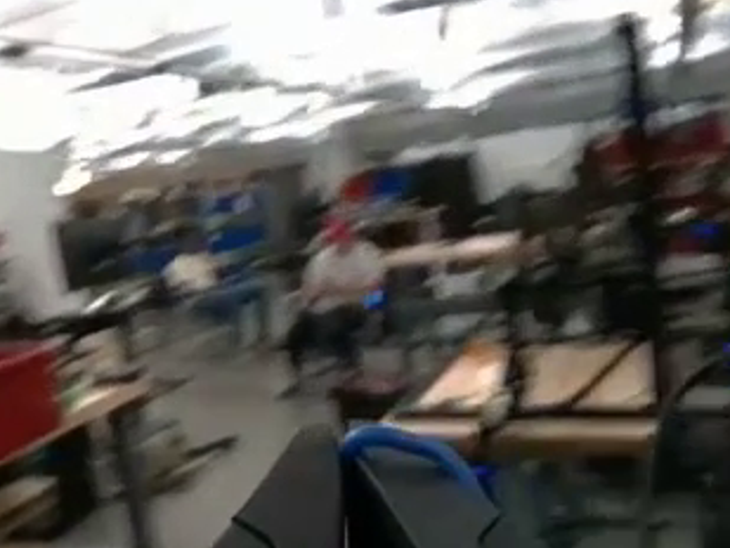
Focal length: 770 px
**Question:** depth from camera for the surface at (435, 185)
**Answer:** approximately 534.6 cm

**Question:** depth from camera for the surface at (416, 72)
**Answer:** approximately 546.0 cm

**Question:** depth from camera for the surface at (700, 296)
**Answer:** approximately 293.8 cm

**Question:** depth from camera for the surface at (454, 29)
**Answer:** approximately 535.6 cm

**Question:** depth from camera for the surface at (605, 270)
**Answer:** approximately 317.3 cm

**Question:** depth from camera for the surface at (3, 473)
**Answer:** approximately 245.7 cm

